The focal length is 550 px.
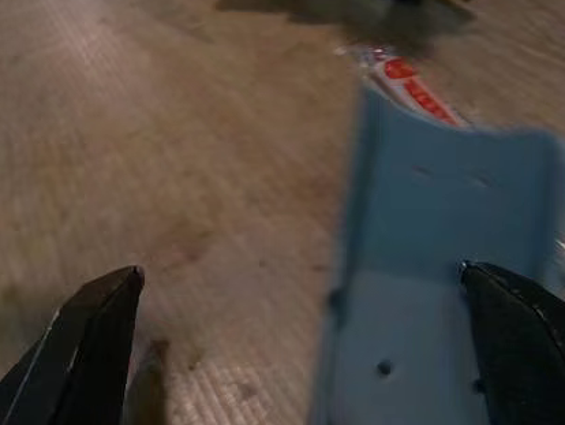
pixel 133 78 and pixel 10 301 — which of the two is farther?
pixel 133 78

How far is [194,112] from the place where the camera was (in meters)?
0.199

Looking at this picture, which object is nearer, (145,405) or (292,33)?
(145,405)

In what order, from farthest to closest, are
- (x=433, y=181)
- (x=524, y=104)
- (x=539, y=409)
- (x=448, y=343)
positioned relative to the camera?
(x=524, y=104) > (x=433, y=181) > (x=448, y=343) > (x=539, y=409)

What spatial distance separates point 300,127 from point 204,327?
0.087 meters

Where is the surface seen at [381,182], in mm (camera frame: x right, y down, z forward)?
(25, -8, 140)

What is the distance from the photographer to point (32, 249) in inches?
5.90

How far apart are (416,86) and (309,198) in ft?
0.238

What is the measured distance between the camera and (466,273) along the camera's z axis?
0.364ft

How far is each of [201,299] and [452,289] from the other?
5.8 centimetres

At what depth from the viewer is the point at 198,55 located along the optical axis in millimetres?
230

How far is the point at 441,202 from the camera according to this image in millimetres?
133

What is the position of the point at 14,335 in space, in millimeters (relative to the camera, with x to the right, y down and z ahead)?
(-64, 29, 129)

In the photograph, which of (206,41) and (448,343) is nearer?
(448,343)

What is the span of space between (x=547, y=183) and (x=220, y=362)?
90 millimetres

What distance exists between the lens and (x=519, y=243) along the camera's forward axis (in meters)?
0.126

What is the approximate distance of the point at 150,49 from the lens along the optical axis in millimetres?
234

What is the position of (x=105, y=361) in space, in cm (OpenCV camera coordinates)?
(-2.7, 2.3, 8.4)

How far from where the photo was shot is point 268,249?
14.7cm

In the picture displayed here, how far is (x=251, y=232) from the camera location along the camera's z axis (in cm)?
15.2

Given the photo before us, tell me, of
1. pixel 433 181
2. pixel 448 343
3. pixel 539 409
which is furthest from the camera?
pixel 433 181

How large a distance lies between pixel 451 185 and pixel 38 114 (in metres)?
0.149

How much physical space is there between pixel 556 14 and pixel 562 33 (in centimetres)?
1.8
